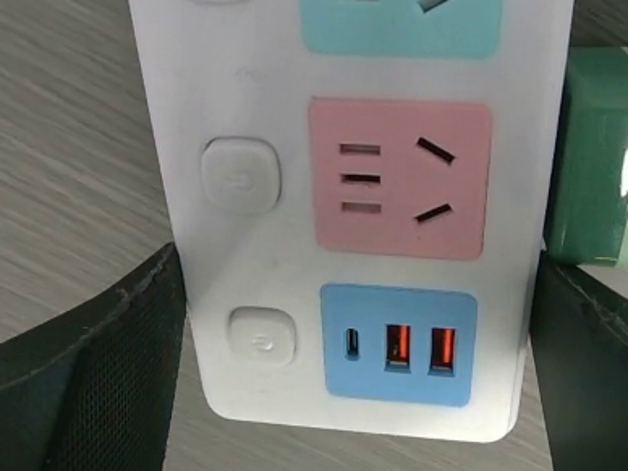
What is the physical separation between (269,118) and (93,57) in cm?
6.4

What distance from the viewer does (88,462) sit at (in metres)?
0.099

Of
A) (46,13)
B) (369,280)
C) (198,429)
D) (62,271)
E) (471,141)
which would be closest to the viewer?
(471,141)

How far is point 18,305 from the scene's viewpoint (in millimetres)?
209

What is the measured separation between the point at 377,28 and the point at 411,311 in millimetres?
60

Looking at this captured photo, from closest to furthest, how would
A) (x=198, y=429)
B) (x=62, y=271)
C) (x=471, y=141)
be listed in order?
(x=471, y=141), (x=62, y=271), (x=198, y=429)

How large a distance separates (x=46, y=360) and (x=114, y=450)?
0.027 metres

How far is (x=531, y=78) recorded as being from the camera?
0.333 feet

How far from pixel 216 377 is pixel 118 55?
0.080m

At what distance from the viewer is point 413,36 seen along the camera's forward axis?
0.102m

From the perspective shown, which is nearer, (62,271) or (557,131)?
(557,131)

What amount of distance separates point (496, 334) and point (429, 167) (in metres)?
0.042

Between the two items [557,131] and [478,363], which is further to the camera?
[478,363]

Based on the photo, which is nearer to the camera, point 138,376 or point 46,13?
point 138,376

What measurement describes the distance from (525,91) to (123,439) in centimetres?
8.9

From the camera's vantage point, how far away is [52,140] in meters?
0.171

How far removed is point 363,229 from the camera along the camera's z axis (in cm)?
12.5

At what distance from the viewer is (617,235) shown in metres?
0.116

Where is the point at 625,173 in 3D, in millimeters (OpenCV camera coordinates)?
(56, -11, 108)

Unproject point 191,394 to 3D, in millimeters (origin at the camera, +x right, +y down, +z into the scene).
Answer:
(-39, 51, 215)

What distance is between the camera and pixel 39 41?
15.6 cm

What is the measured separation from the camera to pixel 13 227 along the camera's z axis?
0.191 metres

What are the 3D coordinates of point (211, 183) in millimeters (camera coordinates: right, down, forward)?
(-20, -10, 126)
